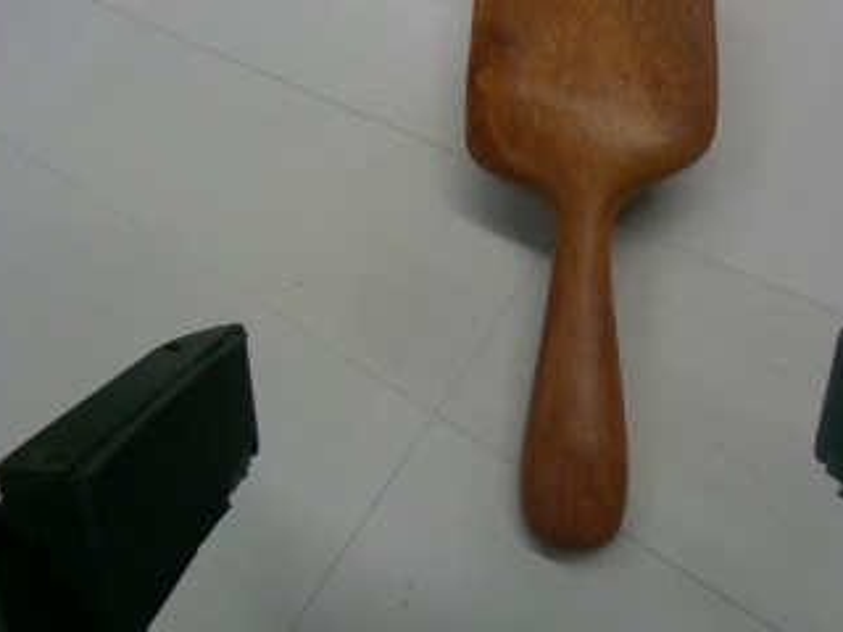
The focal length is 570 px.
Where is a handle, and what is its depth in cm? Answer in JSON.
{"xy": [572, 451], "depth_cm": 15.5}
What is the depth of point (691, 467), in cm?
16.8
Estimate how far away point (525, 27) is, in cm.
19.2
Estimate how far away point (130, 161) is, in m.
0.26
